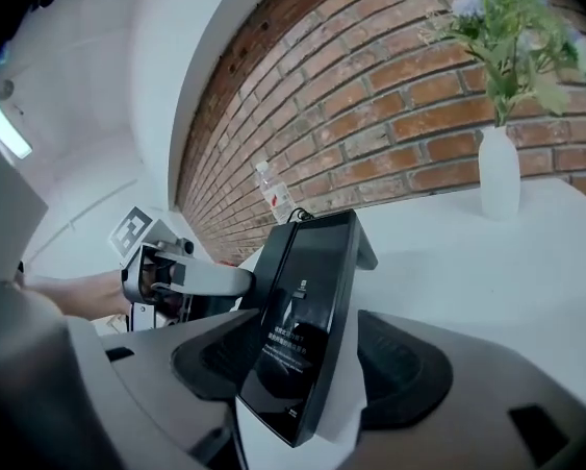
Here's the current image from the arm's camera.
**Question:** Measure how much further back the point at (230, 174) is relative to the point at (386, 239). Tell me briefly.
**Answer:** Close to 485 mm.

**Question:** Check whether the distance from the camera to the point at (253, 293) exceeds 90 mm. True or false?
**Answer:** true

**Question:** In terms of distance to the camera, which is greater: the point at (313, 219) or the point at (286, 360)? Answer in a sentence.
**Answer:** The point at (313, 219) is more distant.

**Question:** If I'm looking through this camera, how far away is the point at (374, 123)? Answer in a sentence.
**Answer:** Its depth is about 279 mm.

